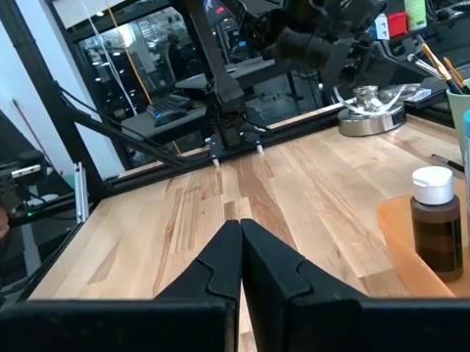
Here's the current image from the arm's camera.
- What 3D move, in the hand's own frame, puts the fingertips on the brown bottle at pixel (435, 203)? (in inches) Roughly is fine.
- Right: 6 in / down: 2 in / forward: 5 in.
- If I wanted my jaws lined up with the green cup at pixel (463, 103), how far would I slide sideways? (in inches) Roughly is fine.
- Right: 11 in.
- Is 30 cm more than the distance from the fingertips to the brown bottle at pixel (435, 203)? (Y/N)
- Y.
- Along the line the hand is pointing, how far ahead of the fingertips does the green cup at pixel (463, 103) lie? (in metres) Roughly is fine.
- Roughly 0.27 m.
